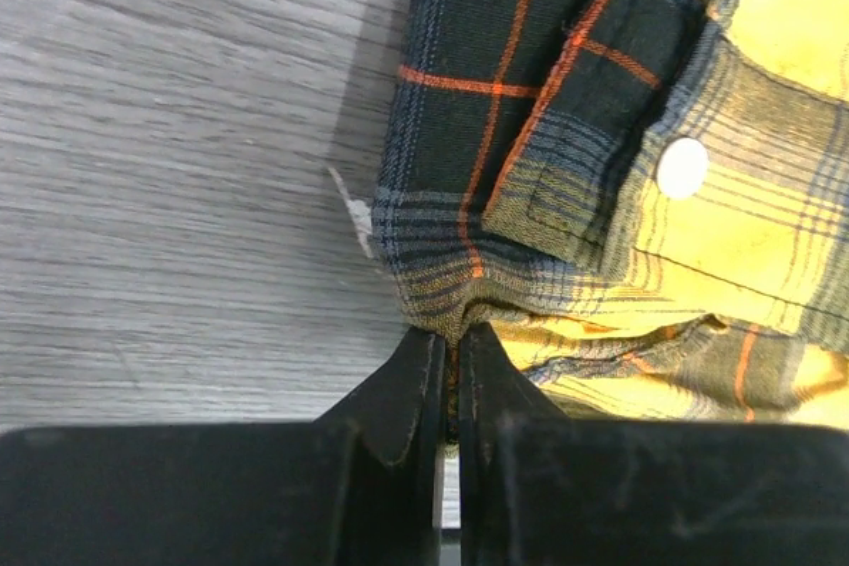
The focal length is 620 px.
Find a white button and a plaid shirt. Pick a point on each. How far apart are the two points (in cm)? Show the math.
White button: at (683, 167), depth ≈ 12.6 cm
Plaid shirt: at (792, 297), depth ≈ 14.1 cm
Gap across the image ≈ 4.2 cm
Depth gap = 14.1 − 12.6 = 1.5 cm
Straight-line distance = √(gap across the image² + depth gap²) = √(4.2² + 1.5²) = 4.5 cm
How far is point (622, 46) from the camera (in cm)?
11.9
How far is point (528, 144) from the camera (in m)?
0.120
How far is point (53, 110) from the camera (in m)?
0.108
